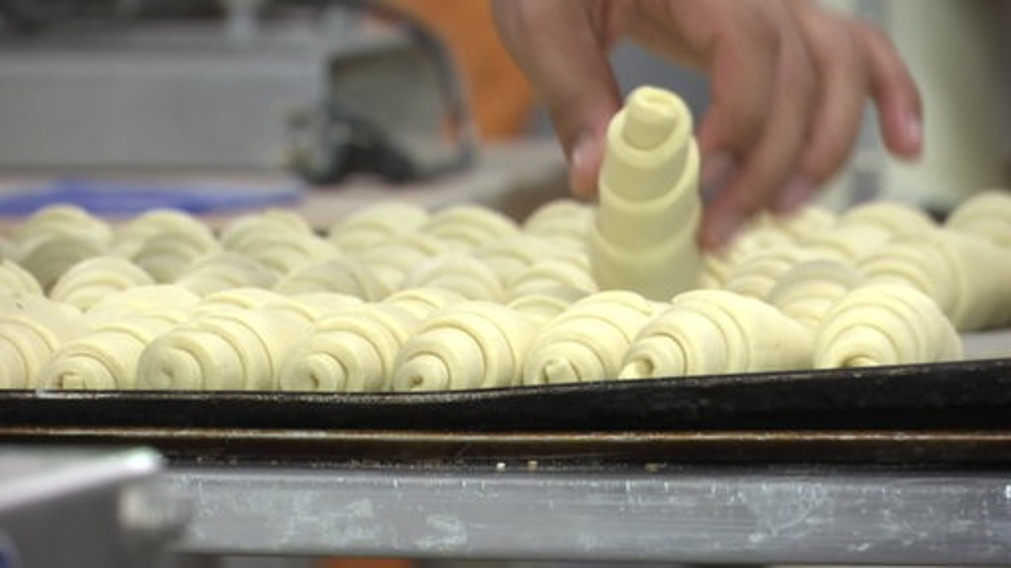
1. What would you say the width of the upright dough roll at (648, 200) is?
0.05 meters
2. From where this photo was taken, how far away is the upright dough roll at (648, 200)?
1.52 meters
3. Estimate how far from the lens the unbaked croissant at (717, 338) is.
1.40 meters
